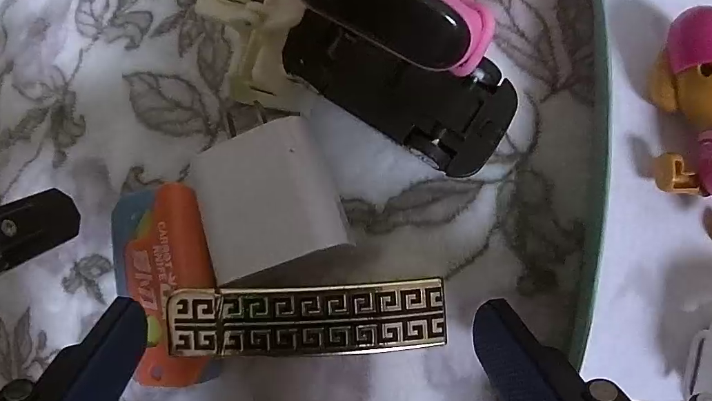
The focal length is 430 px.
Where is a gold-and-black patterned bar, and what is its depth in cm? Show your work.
Location: (311, 319)
Edge pixels: (304, 287), (307, 356)
Size in the image = √((307 - 304)² + (356 - 287)²) = 69 px
Physical size ≈ 1.9 cm
Depth = focal length · physical size / size in the image = 430 · 1.9 / 69 = 11.8 cm
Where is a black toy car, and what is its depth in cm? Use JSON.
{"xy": [411, 101], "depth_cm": 11.4}
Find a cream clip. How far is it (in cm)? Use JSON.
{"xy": [245, 25], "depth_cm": 11.8}
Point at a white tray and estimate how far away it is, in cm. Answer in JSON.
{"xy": [628, 177], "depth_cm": 10.8}
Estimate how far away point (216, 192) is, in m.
0.124
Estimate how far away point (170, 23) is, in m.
0.179
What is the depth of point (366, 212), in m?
0.135
